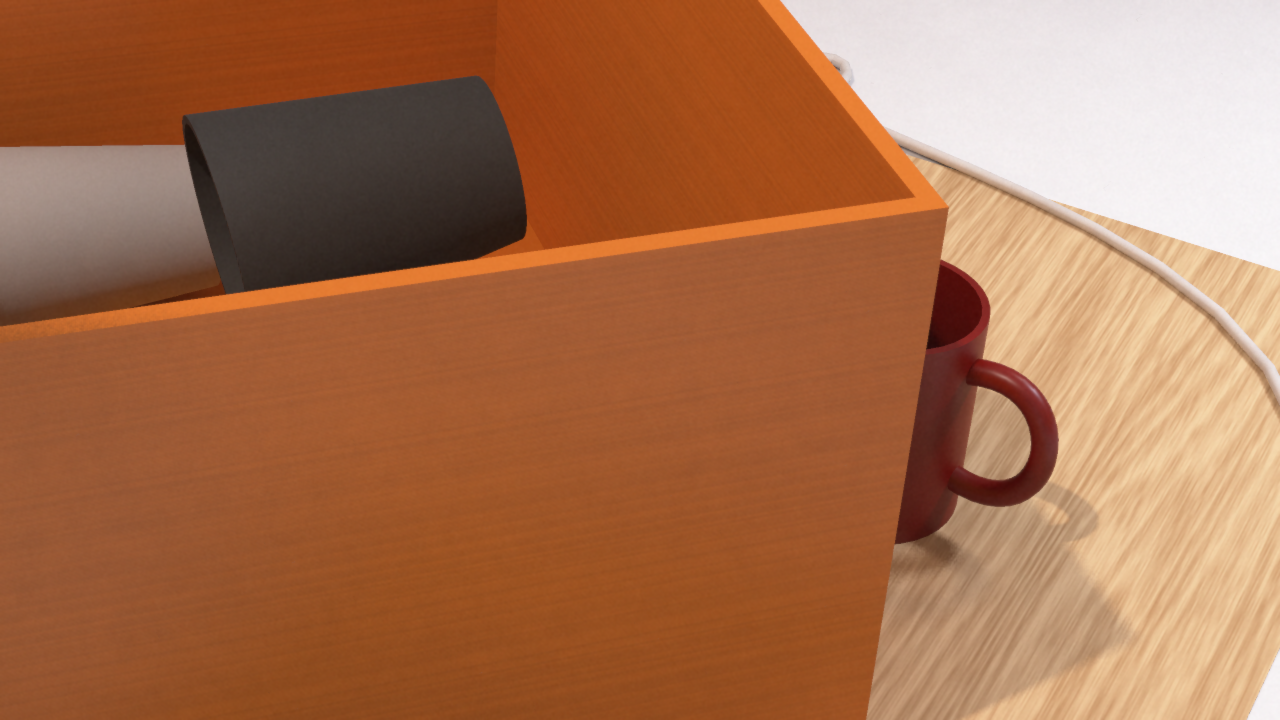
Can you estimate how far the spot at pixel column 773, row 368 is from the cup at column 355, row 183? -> 20 centimetres
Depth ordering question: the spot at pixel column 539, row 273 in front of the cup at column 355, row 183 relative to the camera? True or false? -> True
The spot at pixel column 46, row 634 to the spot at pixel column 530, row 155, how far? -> 43 centimetres
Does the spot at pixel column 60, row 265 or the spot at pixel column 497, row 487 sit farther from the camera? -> The spot at pixel column 60, row 265
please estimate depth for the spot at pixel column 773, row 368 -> 72 centimetres
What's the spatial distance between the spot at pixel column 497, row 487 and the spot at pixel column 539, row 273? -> 7 centimetres
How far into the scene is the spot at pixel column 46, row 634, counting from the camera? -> 69 centimetres
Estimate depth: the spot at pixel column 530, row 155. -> 107 centimetres
